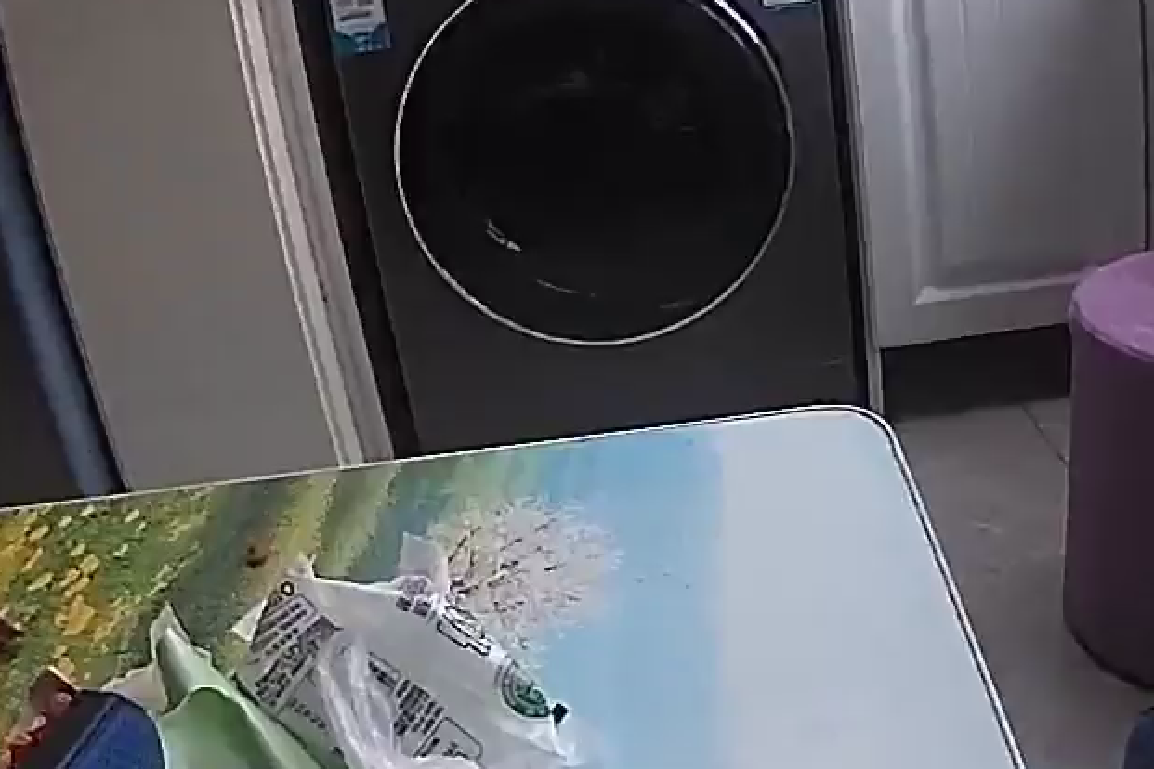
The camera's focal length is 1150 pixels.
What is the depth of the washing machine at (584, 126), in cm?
139.2
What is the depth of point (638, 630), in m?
0.442
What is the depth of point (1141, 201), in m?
1.448
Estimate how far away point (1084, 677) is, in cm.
102.1
